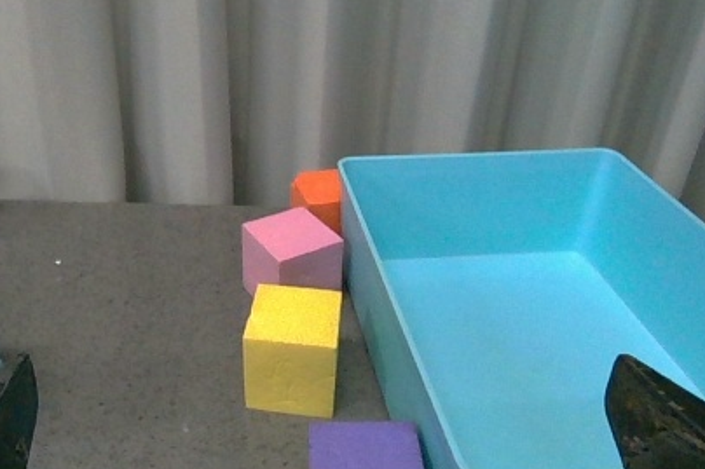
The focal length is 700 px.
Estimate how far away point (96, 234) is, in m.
0.661
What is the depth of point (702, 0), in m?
0.605
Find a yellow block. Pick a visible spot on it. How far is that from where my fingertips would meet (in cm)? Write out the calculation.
Where the fingertips would meet: pixel (304, 373), depth ≈ 10.0 cm
Yellow block: pixel (290, 340), depth ≈ 42.9 cm
Ahead = object depth − fingertip depth = 42.9 − 10.0 = 32.9 cm
Right of the fingertips ≈ 1.7 cm
Down from the fingertips ≈ 5.3 cm
Total distance = √(ahead² + right² + down²) = √(32.9² + 1.7² + 5.3²) = 33.4 cm
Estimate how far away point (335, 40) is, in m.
0.644
